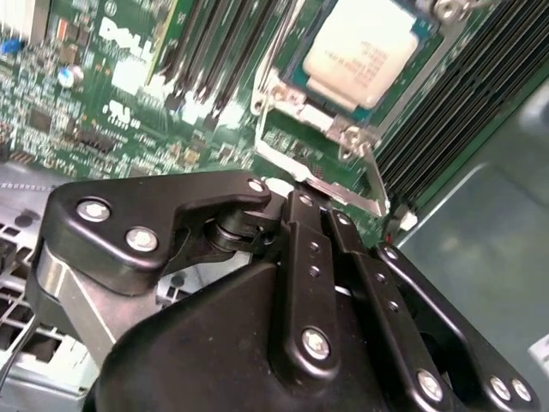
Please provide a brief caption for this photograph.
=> Black gripper above a green circuit board
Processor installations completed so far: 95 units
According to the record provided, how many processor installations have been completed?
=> 95 units
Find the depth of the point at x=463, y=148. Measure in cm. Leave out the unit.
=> 18.6
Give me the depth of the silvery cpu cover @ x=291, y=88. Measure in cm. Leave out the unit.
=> 16.8
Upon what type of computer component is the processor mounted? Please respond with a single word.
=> Motherboard
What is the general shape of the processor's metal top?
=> Roughly square with rounded corners
